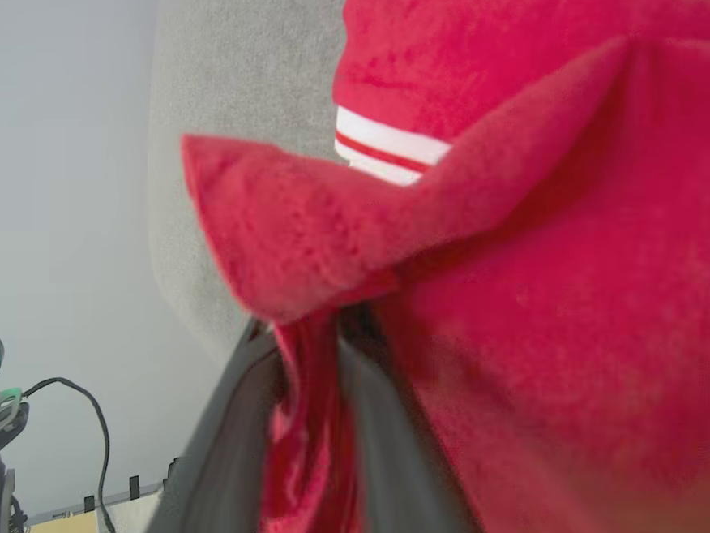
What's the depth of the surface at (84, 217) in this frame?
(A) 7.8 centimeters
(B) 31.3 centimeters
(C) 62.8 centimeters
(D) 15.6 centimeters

(C) 62.8 centimeters

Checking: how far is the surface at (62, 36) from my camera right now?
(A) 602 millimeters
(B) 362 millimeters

(A) 602 millimeters

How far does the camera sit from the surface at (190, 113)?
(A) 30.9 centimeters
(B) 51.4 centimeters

(A) 30.9 centimeters

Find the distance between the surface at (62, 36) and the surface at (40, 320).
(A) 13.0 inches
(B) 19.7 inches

(B) 19.7 inches

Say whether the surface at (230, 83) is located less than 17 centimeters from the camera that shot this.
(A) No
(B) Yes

(A) No

